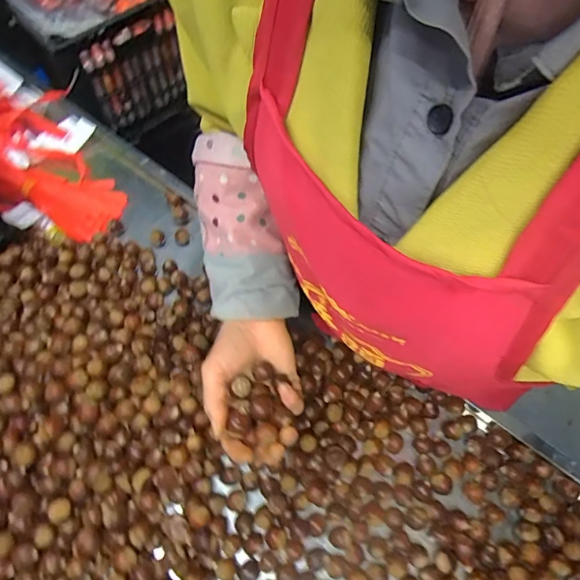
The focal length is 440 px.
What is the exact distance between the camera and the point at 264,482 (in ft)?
1.573

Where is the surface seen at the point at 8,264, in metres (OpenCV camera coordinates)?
(-0.365, -0.033, 0.575)

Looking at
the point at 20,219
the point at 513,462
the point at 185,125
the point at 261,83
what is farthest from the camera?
the point at 185,125

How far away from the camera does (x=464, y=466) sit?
0.502 m

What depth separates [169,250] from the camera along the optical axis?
0.639 meters

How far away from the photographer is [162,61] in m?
1.008

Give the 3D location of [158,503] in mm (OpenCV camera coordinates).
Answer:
(-137, 223, 463)

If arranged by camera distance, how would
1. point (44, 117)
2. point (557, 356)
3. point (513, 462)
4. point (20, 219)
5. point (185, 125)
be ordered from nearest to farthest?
point (557, 356) → point (513, 462) → point (20, 219) → point (44, 117) → point (185, 125)

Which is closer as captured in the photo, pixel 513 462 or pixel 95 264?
pixel 513 462

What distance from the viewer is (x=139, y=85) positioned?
1.007 m

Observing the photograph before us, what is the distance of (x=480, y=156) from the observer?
6.88 inches

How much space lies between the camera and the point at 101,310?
53.3 cm

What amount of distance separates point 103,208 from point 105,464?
378 mm

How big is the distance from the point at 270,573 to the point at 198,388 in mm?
202

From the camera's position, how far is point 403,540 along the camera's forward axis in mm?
466

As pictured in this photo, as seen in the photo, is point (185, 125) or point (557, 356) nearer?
point (557, 356)

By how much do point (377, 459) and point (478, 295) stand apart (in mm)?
338

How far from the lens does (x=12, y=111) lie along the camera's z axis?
0.735m

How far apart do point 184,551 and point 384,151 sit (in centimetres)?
42.6

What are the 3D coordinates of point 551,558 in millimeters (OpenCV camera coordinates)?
(268, 275, 454)

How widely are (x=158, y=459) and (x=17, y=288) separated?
0.926 ft

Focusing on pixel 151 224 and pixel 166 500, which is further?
pixel 151 224

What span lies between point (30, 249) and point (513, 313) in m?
0.608
